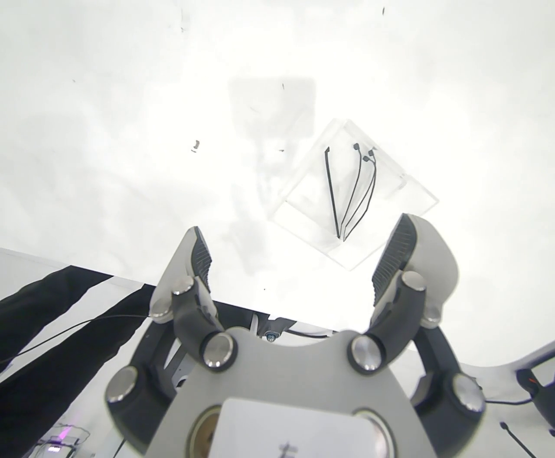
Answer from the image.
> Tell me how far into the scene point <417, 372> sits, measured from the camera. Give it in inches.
Roughly 60.7 in from the viewpoint.
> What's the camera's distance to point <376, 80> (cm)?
14.4 cm from the camera.
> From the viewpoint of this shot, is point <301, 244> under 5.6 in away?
No.
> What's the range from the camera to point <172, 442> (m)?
I'd estimate 0.043 m.
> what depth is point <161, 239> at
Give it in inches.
It's 9.0 in away.
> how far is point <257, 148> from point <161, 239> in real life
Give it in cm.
Just about 16.2 cm.
